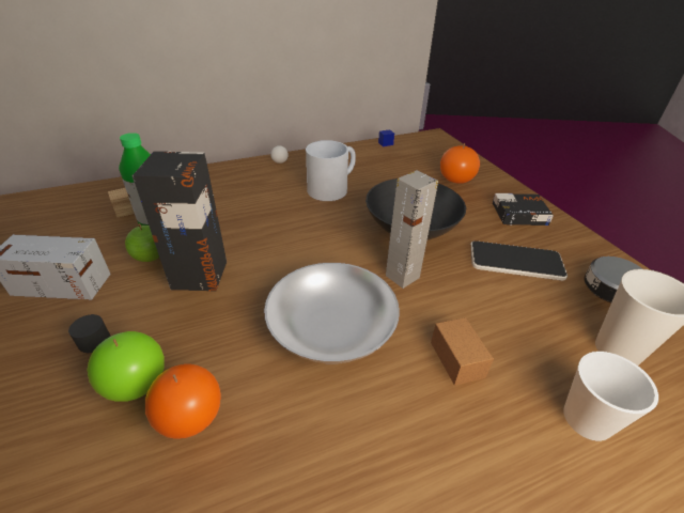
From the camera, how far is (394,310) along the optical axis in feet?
1.83

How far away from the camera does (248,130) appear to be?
1.08 m

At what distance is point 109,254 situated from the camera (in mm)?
694

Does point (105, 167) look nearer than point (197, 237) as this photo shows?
No

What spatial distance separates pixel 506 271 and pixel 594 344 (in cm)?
16.6

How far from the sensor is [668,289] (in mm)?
515

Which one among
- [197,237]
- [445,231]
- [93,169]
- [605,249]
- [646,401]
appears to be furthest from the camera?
[93,169]

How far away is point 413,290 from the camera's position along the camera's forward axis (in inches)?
25.37

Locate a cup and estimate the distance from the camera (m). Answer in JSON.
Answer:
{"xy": [613, 388], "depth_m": 0.471}

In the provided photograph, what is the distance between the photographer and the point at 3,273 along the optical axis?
1.918ft

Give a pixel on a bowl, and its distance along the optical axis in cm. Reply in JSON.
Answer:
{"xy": [331, 312], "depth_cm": 59.8}

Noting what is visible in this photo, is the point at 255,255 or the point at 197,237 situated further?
the point at 255,255

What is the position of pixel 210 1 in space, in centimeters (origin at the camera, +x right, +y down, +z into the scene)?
(-28.3, -54.6, 87.6)

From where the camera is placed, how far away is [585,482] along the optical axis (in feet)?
1.40

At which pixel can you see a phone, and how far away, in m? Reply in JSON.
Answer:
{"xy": [517, 260], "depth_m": 0.695}

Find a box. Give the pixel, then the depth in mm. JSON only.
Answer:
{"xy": [522, 210], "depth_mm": 786}

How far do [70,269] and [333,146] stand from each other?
522mm

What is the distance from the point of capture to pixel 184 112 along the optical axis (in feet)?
3.25

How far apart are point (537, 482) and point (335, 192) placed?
590 millimetres

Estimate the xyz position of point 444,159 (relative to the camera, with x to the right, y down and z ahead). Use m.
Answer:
(0.221, -0.209, 0.885)

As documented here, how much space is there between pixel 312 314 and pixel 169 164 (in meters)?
0.28
